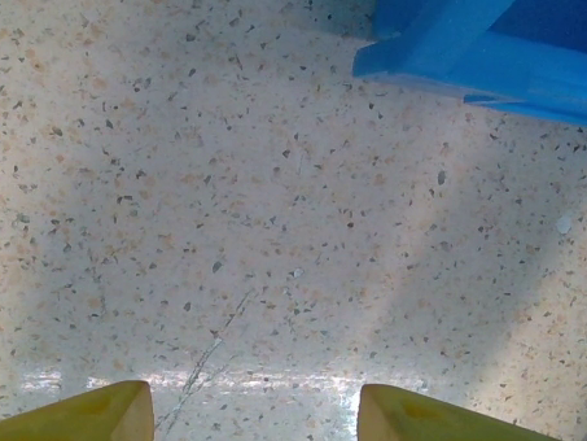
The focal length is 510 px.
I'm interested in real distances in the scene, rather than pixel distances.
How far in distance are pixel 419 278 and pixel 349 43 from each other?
0.317 ft

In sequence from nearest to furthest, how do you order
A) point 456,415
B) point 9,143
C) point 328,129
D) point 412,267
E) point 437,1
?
1. point 456,415
2. point 437,1
3. point 9,143
4. point 328,129
5. point 412,267

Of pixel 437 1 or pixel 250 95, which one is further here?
pixel 250 95

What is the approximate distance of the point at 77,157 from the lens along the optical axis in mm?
166

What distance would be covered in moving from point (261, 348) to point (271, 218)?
5.2cm

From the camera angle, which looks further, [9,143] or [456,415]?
[9,143]

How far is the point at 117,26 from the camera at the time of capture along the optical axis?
0.16m

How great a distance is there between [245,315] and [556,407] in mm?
159

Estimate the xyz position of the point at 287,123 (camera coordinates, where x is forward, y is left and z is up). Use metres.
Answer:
(0.184, 0.003, 0.035)

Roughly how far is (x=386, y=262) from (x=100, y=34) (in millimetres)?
135

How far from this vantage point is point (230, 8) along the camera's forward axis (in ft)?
0.56

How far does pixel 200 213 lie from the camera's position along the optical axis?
0.596 feet

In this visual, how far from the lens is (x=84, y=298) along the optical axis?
0.579 feet

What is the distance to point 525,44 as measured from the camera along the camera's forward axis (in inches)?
5.51

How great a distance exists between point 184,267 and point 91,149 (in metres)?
0.05

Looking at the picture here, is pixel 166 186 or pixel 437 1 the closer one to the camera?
pixel 437 1

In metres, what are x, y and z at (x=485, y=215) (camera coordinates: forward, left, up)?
(0.214, -0.078, 0.002)

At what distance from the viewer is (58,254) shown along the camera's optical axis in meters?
0.17

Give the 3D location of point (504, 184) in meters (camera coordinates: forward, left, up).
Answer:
(0.214, -0.086, 0.015)

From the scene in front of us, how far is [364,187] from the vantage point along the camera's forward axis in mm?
197

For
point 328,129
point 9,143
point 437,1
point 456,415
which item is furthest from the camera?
point 328,129

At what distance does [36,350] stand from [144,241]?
56 mm

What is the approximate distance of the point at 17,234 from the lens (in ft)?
0.54
